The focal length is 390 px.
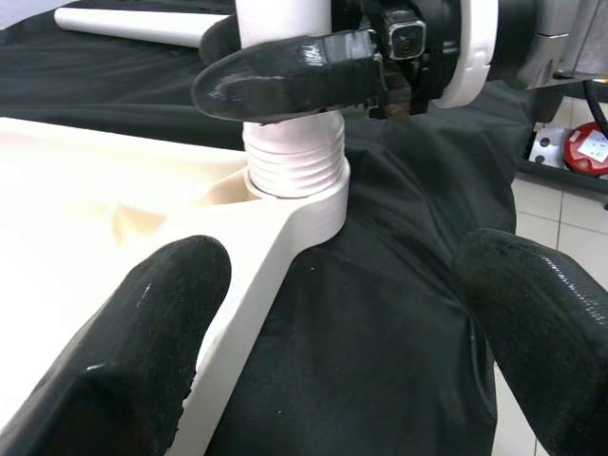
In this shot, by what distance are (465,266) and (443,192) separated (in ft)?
0.66

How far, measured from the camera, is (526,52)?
0.14m

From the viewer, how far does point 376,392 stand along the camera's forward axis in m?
0.18

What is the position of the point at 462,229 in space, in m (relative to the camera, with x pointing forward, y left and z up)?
(0.255, -0.102, -0.001)

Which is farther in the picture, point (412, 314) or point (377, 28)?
point (412, 314)

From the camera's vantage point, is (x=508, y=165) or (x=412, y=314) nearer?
(x=412, y=314)

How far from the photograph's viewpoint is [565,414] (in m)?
0.06

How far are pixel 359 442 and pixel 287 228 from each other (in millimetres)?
107

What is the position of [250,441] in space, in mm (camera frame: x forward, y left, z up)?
(165, 25, -91)

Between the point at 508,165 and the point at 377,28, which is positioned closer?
the point at 377,28

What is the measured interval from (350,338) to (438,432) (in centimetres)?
5.7

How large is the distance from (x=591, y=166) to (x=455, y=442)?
1.16 m

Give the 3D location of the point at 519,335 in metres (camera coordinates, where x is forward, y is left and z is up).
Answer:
(0.074, -0.041, -0.021)

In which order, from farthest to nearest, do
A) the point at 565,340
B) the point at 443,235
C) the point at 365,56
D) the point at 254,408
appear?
the point at 443,235, the point at 254,408, the point at 365,56, the point at 565,340

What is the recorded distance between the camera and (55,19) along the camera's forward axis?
56.9 centimetres

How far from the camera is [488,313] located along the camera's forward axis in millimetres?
86

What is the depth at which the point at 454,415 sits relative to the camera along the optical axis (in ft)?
0.57

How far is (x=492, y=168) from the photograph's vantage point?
0.31m

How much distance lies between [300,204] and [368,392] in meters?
0.10

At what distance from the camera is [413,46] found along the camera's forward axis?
12.7cm

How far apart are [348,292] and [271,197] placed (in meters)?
0.07

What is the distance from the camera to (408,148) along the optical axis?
1.062ft

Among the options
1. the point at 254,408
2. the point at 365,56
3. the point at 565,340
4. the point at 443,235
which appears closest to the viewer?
the point at 565,340
